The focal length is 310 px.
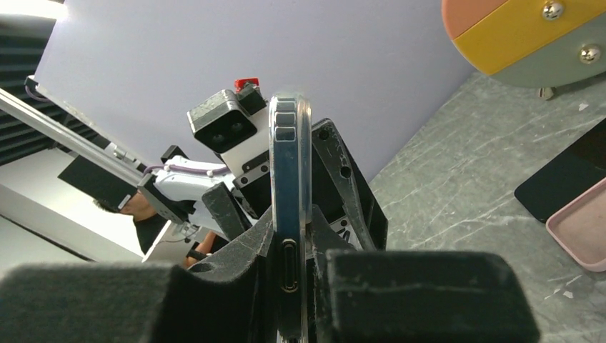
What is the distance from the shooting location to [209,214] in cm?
56.0

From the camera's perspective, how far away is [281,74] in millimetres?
748

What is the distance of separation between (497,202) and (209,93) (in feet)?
2.201

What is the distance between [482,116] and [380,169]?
1.002 feet

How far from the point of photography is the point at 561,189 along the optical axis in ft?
1.189

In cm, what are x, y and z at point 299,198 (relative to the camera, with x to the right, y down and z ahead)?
(-0.3, 0.9, 10.4)

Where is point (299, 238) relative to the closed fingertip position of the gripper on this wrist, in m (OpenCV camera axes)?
(0.003, 0.004, -0.045)

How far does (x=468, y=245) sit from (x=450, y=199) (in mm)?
104

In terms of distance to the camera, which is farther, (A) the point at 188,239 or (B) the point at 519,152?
(A) the point at 188,239

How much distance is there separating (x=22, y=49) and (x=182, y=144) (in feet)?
8.675

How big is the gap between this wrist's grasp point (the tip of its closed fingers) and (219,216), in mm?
117

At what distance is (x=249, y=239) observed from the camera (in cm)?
9.5

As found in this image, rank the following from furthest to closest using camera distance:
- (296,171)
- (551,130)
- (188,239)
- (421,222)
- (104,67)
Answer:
1. (188,239)
2. (104,67)
3. (421,222)
4. (551,130)
5. (296,171)

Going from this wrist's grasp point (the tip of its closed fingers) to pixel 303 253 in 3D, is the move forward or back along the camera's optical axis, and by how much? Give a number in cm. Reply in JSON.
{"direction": "back", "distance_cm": 4.5}

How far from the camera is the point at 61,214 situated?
2914 mm

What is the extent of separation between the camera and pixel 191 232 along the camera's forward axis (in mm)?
1078

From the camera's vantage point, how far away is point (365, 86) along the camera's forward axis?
748 mm

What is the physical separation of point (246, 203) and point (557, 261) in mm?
331

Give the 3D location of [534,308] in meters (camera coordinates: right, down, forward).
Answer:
(0.234, 0.143, 0.318)

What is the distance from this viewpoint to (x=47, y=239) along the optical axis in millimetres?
3015

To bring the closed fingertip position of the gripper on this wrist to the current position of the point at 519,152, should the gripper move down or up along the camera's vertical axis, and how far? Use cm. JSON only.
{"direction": "up", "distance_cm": 4.5}

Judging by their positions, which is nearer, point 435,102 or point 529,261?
point 529,261

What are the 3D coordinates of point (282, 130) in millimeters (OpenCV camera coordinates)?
(-8, -13, 100)

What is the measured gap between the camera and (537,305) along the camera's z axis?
1.042ft

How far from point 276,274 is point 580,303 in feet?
1.110

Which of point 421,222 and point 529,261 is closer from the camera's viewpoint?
point 529,261

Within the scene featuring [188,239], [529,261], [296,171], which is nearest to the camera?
[296,171]
